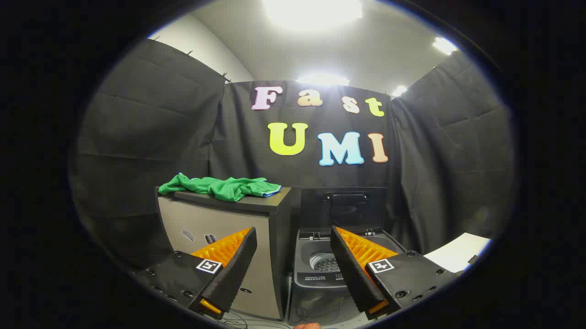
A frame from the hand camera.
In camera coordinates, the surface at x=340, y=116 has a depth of 46.9 in.
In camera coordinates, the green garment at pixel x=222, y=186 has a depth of 12.3 in.
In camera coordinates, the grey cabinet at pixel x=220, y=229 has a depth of 11.3 in.
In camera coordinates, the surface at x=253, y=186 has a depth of 14.8 in.
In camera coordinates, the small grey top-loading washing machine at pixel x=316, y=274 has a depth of 12.4 in.
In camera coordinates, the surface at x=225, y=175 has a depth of 41.2 in.
